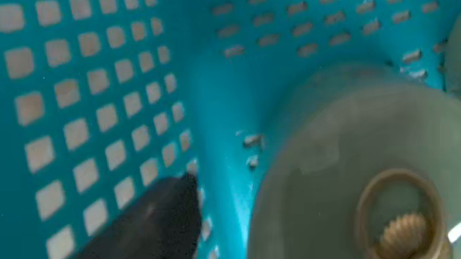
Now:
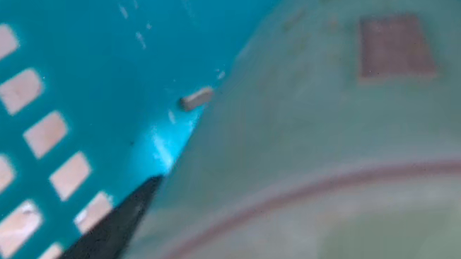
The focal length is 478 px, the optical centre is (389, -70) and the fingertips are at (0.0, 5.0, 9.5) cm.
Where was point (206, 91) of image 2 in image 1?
[258, 138]
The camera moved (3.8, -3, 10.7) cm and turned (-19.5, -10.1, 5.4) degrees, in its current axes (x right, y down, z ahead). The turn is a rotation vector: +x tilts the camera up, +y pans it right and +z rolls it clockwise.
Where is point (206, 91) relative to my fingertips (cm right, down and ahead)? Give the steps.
Same point in image 1: (258, 138)
Lens distortion: small
Without the rotation = (258, 138) rotated by (19.5, 10.1, -5.4) degrees = (363, -33)
Shift in x = 363 - 206 = 157 px
Pixels from centre = 363 - 389 = -26 px
Depth = (focal length · move right - pixels from centre · move ahead) / shift = (478 · 3.8 - (-26) · 10.7) / 157 = (1816.4 - (-278.2)) / 157 = 2094.6 / 157 = 13.3 cm
Right of the camera ≈ -5.2 cm
Down from the camera ≈ 4.2 cm
Offset = (right, down, depth) - fingertips = (-5.2, 4.2, 13.3) - (0.0, 5.0, 9.5) = (-5.2, -0.8, 3.8) cm
If I closed now, would that point be between the fingertips? no
